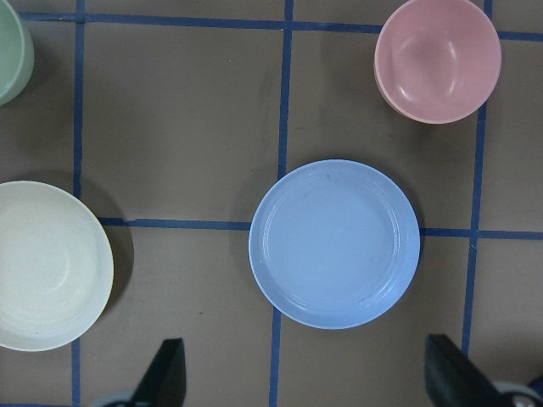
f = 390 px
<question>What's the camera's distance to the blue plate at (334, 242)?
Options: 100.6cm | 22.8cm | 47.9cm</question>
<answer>47.9cm</answer>
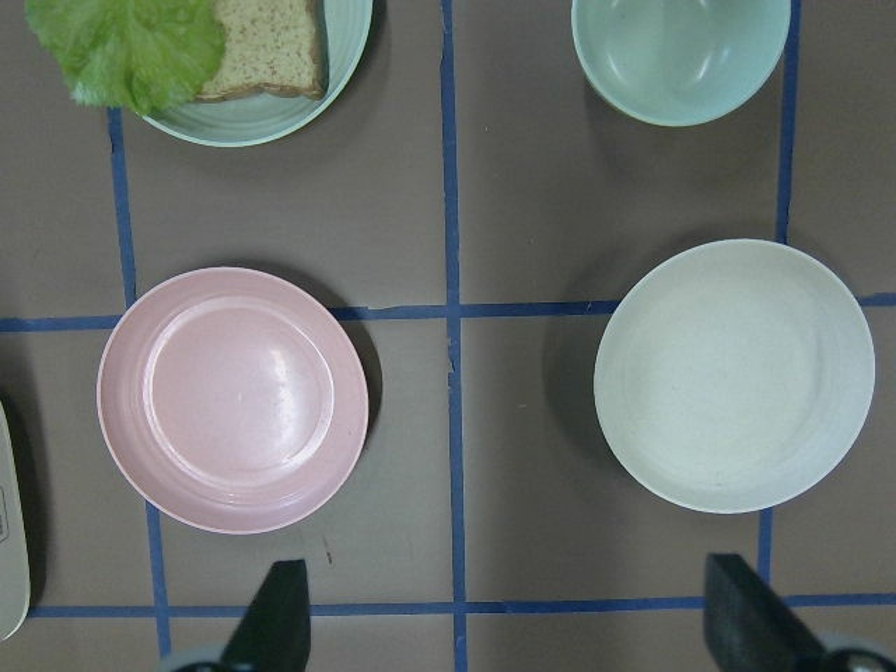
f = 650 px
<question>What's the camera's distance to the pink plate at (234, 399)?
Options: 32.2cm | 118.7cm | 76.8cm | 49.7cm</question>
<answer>49.7cm</answer>
